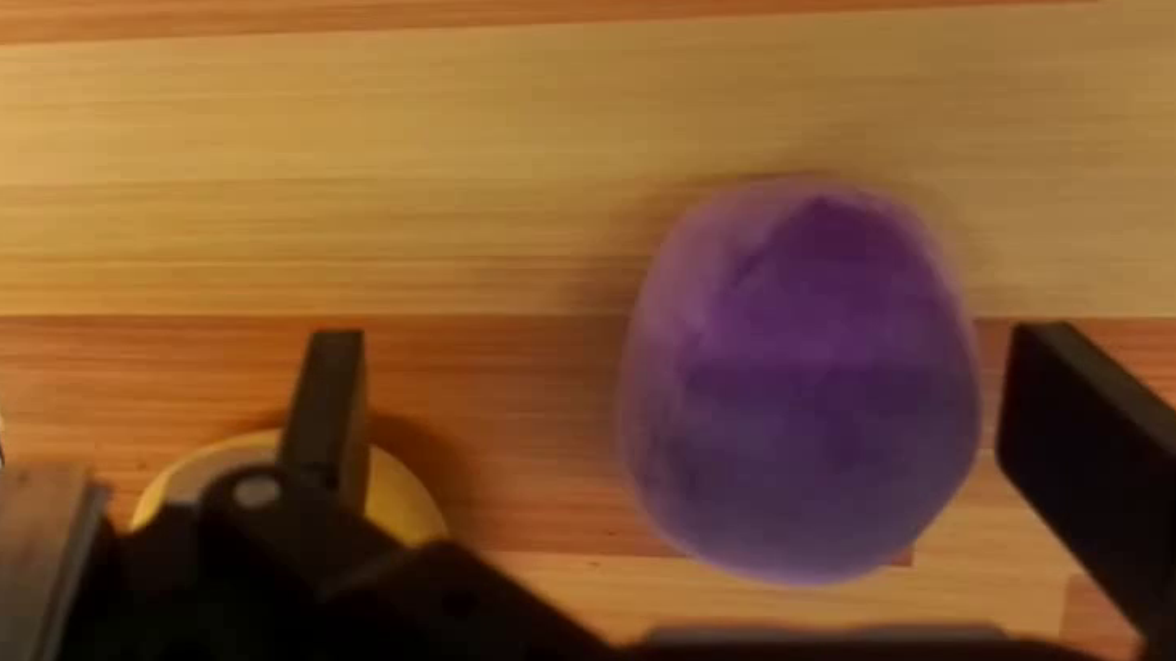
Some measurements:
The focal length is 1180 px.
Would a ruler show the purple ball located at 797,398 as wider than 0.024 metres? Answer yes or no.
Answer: yes
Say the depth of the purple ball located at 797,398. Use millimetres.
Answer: 188 millimetres
